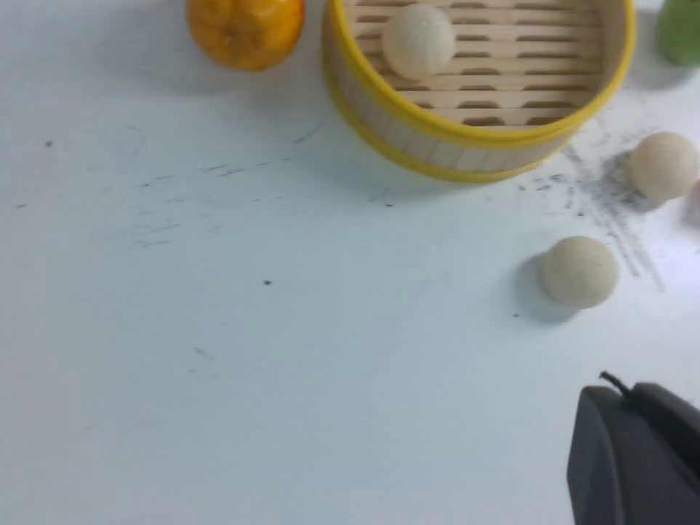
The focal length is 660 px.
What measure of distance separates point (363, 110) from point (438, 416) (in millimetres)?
216

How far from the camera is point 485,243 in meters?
0.480

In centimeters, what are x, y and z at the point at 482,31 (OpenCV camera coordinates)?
(10.0, -17.4, 49.8)

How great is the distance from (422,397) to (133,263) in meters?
0.212

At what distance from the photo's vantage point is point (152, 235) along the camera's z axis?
0.448 m

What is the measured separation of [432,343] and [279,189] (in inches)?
6.04

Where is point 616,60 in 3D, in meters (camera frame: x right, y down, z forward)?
(0.191, -0.145, 0.473)

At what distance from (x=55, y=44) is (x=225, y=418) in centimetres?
29.6

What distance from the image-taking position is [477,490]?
1.391ft

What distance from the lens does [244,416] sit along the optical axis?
419 mm

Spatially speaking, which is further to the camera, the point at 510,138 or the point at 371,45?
the point at 371,45

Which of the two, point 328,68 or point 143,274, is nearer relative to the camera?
point 143,274

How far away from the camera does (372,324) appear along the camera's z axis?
0.450 m

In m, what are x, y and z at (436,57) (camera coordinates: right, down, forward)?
(0.060, -0.141, 0.455)

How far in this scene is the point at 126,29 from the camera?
49.3cm

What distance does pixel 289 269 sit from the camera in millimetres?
454

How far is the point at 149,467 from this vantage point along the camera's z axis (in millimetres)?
401

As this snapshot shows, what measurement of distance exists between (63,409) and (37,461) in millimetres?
32

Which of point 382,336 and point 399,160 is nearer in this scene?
point 382,336

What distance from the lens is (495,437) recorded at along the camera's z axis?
1.433 feet

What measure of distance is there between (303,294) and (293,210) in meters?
0.062
